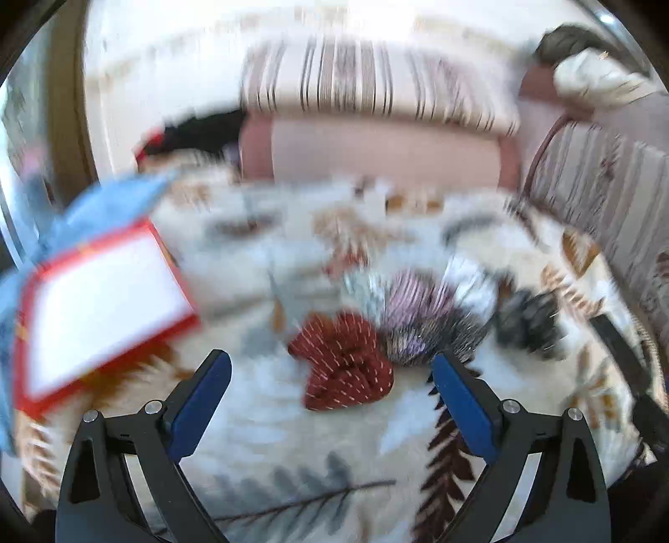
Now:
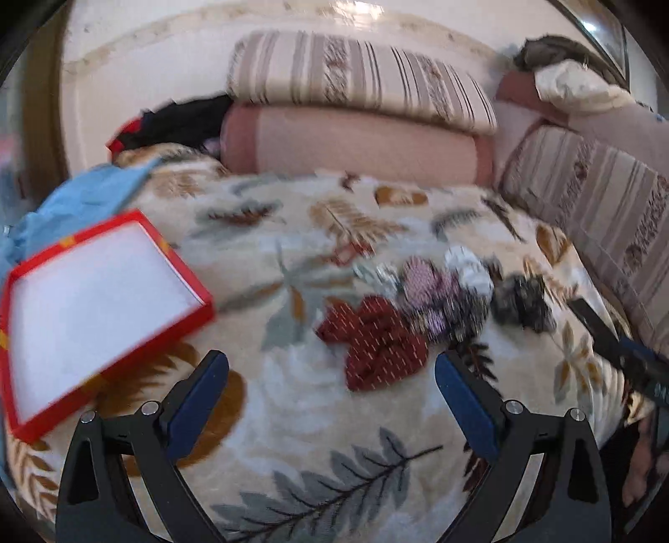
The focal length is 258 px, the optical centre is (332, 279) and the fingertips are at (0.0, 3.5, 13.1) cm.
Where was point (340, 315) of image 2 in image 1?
[306, 332]
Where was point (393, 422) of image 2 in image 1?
[347, 447]
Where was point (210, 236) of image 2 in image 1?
[213, 247]
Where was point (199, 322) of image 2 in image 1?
[185, 327]
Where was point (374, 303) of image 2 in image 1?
[342, 320]
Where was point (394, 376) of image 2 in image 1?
[353, 399]
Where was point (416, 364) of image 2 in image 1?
[376, 390]
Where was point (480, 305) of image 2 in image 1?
[471, 326]
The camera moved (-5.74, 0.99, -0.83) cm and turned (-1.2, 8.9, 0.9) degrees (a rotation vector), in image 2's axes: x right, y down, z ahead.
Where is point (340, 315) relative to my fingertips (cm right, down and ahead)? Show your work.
Match in image 1: (306, 332)
Lens distortion: small
Corrected for the turn = (306, 332) rotated by (1.2, -8.9, -0.9) degrees = (266, 329)
Parallax in x = 266 - 340 = -74 px
Pixels from centre = 266 - 332 = -66 px
Depth = (focal length * move right - pixels from centre * move ahead) / parallax = (258 * (-5.74) - (-66) * (-0.83)) / (-74) = (-1480.92 - 54.78) / (-74) = -1535.7 / (-74) = 20.8 cm
Right of the camera = (x - centre x) * depth / focal length = (340 - 332) * 20.8 / 258 = 0.6 cm
Down from the camera = (y - centre y) * depth / focal length = (315 - 279) * 20.8 / 258 = 2.9 cm
Offset = (right, down, depth) - fingertips = (0.6, 2.9, 20.8) - (0.0, 3.5, 13.1) = (0.6, -0.6, 7.7) cm
Between the fingers? no
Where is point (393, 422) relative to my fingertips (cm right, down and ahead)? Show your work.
Match in image 1: (347, 447)
Lens distortion: large, but it mostly cancels out here
Corrected for the turn = (347, 447) rotated by (1.2, -8.9, -0.9) degrees = (309, 440)
Parallax in x = 309 - 393 = -84 px
Pixels from centre = 309 - 332 = -23 px
Depth = (focal length * move right - pixels from centre * move ahead) / parallax = (258 * (-5.74) - (-23) * (-0.83)) / (-84) = (-1480.92 - 19.09) / (-84) = -1500.01 / (-84) = 17.9 cm
Right of the camera ~ 4.9 cm
Down from the camera ~ 11.5 cm
Offset = (right, down, depth) - fingertips = (4.9, 11.5, 17.9) - (0.0, 3.5, 13.1) = (4.9, 8.0, 4.8) cm
Between the fingers? no
